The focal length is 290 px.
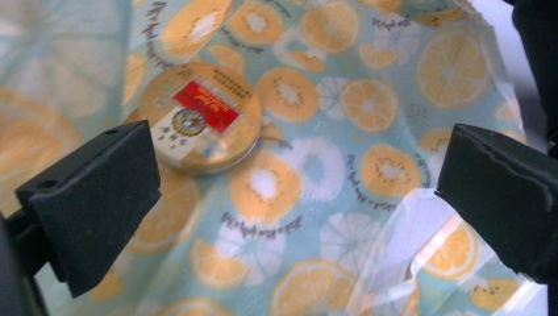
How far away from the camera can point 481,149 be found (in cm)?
7.1

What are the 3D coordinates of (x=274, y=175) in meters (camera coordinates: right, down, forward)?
(-0.003, 0.011, 0.185)

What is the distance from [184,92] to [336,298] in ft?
0.49

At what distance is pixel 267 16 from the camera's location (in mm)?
243

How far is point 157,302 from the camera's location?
0.14 metres

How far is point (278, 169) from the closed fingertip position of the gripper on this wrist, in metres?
0.08

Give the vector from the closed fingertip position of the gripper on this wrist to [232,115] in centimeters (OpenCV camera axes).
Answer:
(-3.2, -2.1, 6.2)

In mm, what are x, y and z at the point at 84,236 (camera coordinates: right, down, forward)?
(-42, 17, 61)

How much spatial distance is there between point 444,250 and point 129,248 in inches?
7.70

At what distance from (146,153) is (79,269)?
0.03 metres

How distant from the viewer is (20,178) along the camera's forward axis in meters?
0.15

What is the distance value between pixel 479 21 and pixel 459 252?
145 millimetres

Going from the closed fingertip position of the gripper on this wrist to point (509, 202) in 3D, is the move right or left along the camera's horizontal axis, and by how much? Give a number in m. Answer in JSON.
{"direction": "right", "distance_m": 0.048}

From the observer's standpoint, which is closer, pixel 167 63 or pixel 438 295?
pixel 438 295

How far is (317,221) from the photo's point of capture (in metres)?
0.18

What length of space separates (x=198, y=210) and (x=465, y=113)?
18.2 centimetres

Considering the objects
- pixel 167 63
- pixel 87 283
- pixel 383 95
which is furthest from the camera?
pixel 383 95

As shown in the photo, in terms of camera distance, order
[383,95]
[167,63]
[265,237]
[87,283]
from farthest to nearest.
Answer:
[383,95], [167,63], [265,237], [87,283]

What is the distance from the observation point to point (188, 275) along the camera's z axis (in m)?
0.15

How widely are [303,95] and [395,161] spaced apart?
0.08 meters

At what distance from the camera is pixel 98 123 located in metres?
0.17

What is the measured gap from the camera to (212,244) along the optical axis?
159 mm

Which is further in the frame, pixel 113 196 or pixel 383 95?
pixel 383 95

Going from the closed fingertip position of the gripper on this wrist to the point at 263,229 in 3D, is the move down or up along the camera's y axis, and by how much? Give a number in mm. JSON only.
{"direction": "down", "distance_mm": 47}

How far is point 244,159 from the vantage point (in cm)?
18.5

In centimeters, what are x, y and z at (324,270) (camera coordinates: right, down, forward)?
(2.7, 6.6, 16.7)
